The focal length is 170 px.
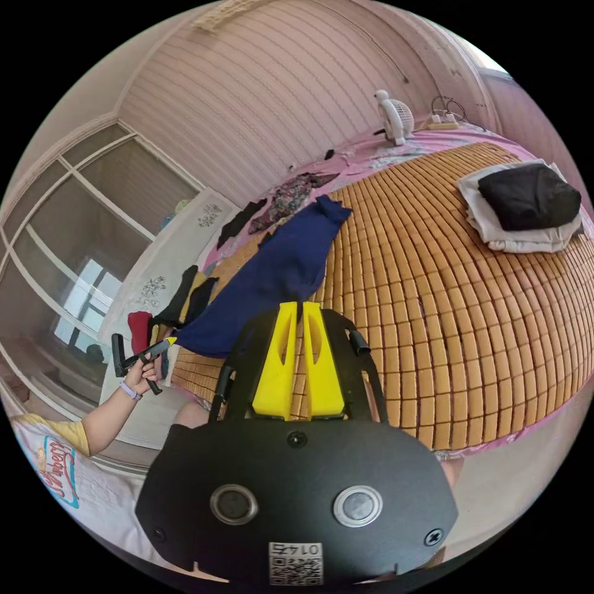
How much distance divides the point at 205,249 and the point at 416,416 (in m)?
1.73

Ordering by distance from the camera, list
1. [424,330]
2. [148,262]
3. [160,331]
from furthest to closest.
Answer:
[148,262] → [160,331] → [424,330]

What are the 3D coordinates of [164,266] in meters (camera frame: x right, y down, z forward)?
(-1.068, -0.297, 1.110)

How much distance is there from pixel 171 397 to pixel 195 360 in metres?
0.94

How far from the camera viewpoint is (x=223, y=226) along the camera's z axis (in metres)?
1.44

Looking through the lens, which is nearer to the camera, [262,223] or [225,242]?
[262,223]

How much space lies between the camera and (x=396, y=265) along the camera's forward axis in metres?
0.29

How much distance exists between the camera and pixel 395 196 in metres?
0.39

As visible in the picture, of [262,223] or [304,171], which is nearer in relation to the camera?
[262,223]

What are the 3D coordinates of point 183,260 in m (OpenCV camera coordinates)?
(-0.972, -0.362, 1.240)

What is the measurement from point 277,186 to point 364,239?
4.557 ft

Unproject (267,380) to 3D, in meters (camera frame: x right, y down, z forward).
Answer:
(-0.013, 0.032, 0.068)

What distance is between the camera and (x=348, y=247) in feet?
1.32

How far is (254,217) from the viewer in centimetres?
123.2

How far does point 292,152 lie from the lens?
127.9 cm

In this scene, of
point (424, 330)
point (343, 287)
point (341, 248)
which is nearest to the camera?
point (424, 330)

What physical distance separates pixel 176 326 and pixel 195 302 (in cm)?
16.5

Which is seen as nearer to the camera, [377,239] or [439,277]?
[439,277]

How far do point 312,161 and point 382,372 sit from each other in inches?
66.92

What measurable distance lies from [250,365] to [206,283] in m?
0.95

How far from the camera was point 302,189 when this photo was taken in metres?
0.79

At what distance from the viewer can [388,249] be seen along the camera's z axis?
32.5cm

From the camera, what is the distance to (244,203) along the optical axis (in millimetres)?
1788
